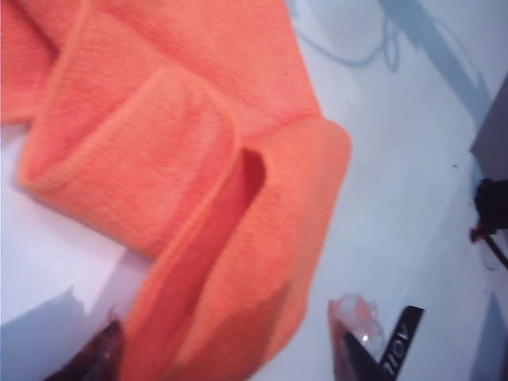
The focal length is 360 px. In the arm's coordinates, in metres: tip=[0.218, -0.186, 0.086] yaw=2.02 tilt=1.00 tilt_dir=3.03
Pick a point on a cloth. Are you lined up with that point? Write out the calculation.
Cloth: pixel (180, 136)
Going straight down, the gripper lands at: (186, 329)
Error right in the picture ≈ -0.002 m
Error up in the picture ≈ 0.068 m
Picture right, in the arm's axes = (cos(yaw), sin(yaw)) = (cos(2.02), sin(2.02)) = (-0.434, 0.901)
Picture up, in the arm's axes = (-sin(yaw), cos(yaw)) = (-0.901, -0.434)
Move = error right * picture right + error up * picture up = -0.002 * (-0.434, 0.901) + 0.068 * (-0.901, -0.434) = (-0.060, -0.031) m
Target = tip + move = (0.218, -0.186) + (-0.060, -0.031) = (0.158, -0.217) m
Distance to move = sqrt((-0.060)^2 + (-0.031)^2) = 0.068 m
Lined up (within 0.02 m)? 0.068 >= 0.02, so no
